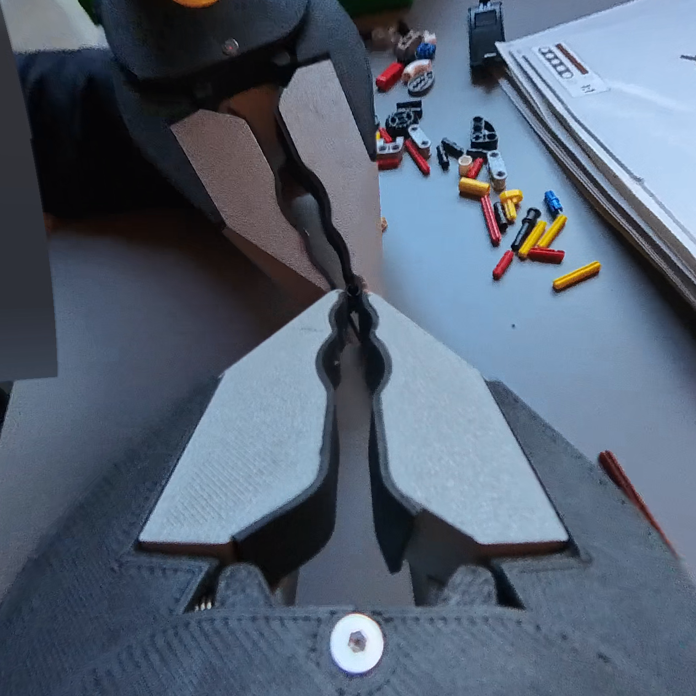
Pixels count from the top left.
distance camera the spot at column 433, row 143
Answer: 10.7 in
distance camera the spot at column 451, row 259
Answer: 9.0 in
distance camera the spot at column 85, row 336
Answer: 10.1 in
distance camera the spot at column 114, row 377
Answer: 9.4 in
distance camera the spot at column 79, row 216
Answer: 12.0 in
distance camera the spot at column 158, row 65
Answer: 6.0 in
